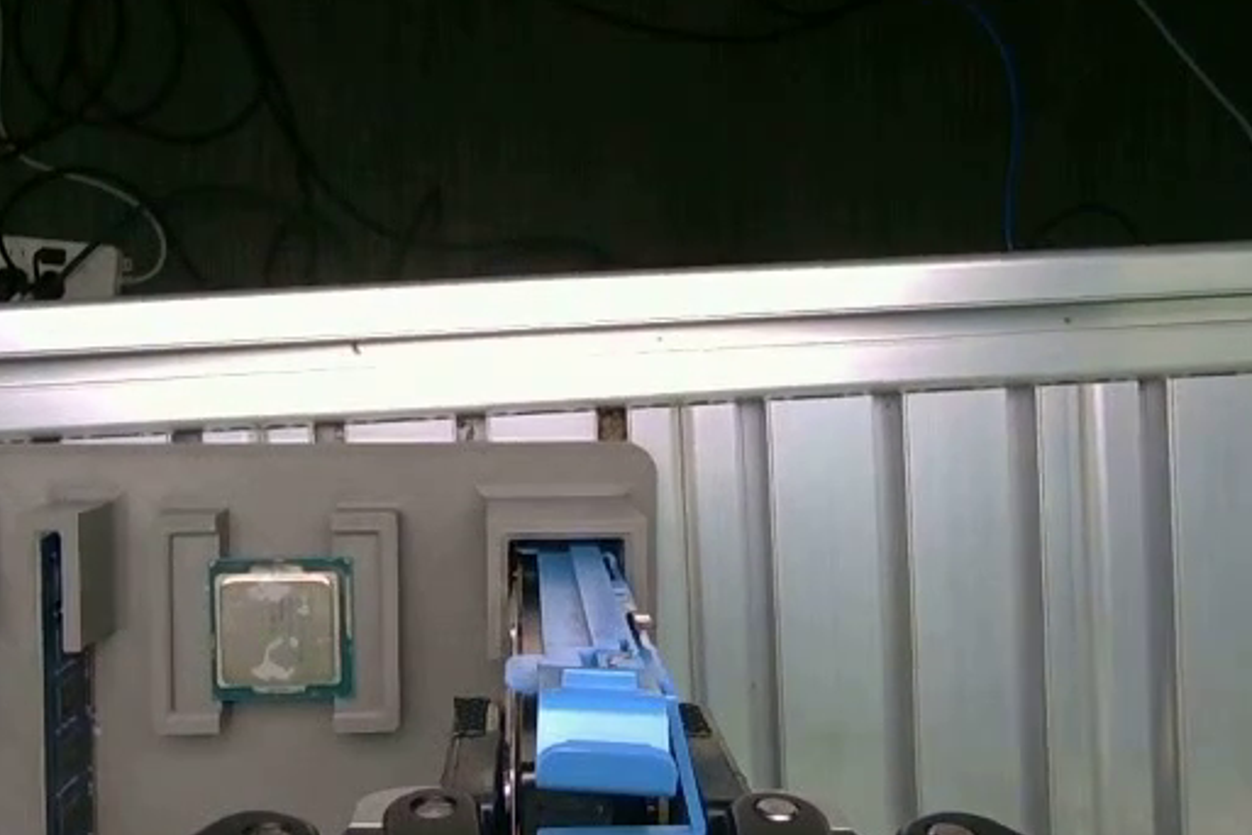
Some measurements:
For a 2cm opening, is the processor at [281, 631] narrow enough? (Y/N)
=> N.
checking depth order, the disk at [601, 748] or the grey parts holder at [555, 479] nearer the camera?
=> It looks like the disk is nearer.
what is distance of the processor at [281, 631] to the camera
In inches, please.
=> Depth: 10.0in.
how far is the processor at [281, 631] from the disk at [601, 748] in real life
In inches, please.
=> The distance is about 6.0in.
